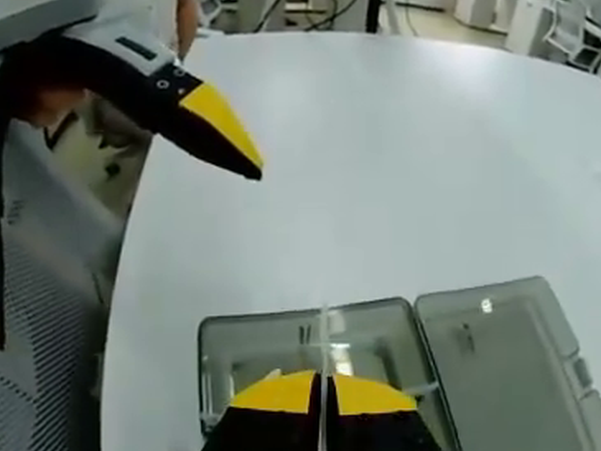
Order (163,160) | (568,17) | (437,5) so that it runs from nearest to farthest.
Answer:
(163,160) → (568,17) → (437,5)

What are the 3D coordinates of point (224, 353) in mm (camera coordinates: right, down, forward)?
(-41, 69, 177)

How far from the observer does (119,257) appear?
26.9 centimetres

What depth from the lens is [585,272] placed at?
24.5cm

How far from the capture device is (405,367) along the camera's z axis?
18.4 cm

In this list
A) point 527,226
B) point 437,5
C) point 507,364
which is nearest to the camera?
point 507,364

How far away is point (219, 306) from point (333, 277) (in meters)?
0.083

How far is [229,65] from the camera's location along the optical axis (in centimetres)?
50.8

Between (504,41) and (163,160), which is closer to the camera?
(163,160)

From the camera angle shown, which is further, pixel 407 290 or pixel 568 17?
pixel 568 17

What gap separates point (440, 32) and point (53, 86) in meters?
4.025

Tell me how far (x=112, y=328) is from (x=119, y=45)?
0.182 m

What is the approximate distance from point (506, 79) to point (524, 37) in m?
3.277

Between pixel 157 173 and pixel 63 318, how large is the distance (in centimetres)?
17.2

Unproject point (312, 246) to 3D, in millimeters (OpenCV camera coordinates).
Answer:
(9, 16, 268)

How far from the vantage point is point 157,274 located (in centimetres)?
24.7

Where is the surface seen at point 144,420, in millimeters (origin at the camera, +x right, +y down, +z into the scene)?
(-97, 119, 173)

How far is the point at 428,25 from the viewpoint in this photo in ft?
10.925

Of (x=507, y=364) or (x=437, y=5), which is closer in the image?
(x=507, y=364)

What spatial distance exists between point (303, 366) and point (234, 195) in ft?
0.542

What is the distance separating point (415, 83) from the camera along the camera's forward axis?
0.481m

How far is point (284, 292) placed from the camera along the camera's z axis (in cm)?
24.0

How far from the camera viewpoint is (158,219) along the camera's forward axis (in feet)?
0.931
